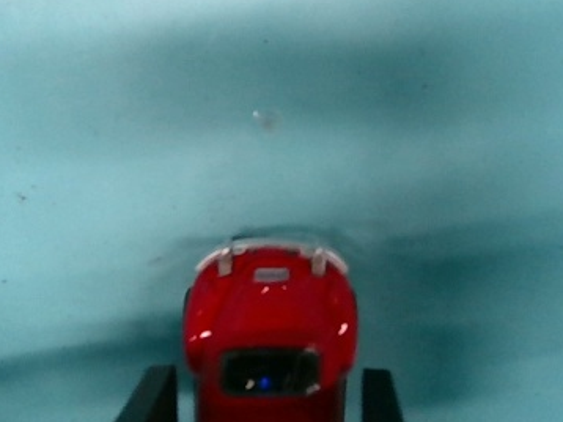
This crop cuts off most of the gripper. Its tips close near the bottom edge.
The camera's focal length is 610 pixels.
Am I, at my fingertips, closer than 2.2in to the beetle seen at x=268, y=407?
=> yes
